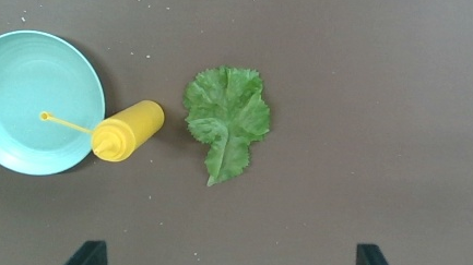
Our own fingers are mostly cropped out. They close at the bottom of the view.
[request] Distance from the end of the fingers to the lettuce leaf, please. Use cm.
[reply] 41.6 centimeters.
